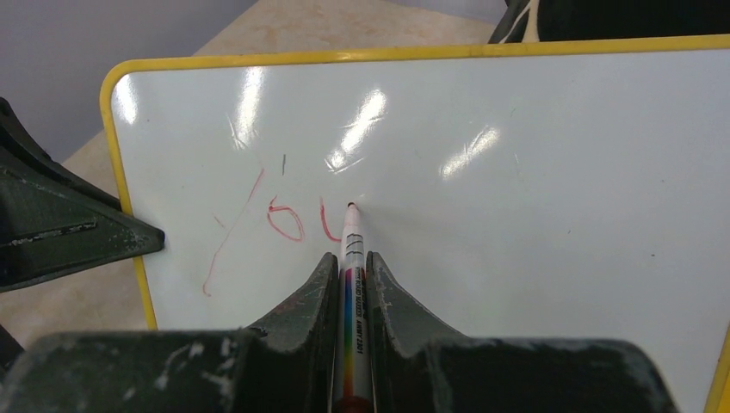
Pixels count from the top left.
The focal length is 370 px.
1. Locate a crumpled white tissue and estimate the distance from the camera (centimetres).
There isn't a crumpled white tissue in this view.
2. At which pixel can you see the slim white marker pen, and how far away, in centimetres?
x=351, y=233, 16.5 cm
